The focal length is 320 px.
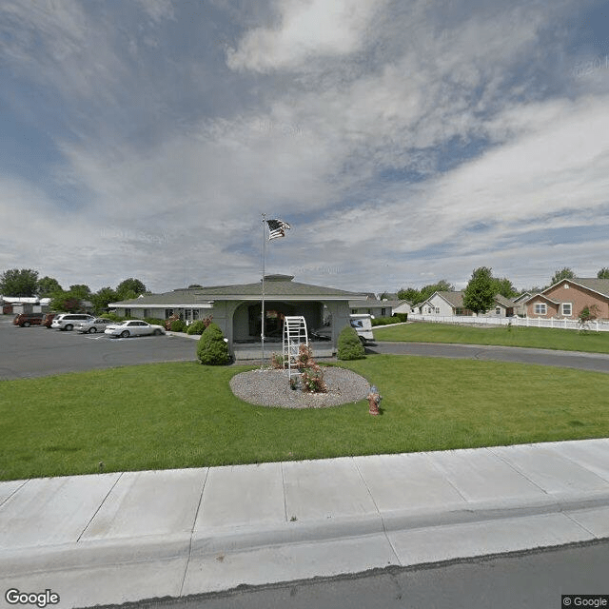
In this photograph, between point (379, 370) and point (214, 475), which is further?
point (379, 370)

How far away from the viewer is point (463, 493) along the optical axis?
179 inches

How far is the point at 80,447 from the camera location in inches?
236

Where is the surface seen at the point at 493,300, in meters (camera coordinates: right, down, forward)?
(27.07, -0.61, 45.34)

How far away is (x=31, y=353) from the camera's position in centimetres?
1820

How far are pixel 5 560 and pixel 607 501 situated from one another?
759 centimetres

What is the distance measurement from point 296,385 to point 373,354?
9003mm

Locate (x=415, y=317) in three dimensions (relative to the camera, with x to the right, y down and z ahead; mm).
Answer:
(19051, 2208, 54375)

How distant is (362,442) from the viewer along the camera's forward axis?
613 cm

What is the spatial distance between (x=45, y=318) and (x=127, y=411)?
37810 mm

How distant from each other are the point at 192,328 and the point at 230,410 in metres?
23.3

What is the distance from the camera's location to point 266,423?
283 inches

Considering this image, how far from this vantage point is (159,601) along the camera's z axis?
118 inches

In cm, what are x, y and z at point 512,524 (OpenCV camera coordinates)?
(268, 284, 407)

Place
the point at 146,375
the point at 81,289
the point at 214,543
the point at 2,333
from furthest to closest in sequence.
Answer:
the point at 81,289
the point at 2,333
the point at 146,375
the point at 214,543

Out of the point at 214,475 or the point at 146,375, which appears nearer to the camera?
the point at 214,475

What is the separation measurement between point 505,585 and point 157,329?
1249 inches

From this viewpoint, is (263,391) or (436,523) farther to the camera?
(263,391)

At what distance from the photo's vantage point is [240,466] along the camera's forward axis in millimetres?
5352

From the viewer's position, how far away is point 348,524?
395 centimetres

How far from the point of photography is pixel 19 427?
6875 millimetres

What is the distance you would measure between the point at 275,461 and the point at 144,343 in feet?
72.1

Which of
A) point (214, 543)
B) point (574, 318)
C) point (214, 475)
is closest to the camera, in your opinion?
point (214, 543)
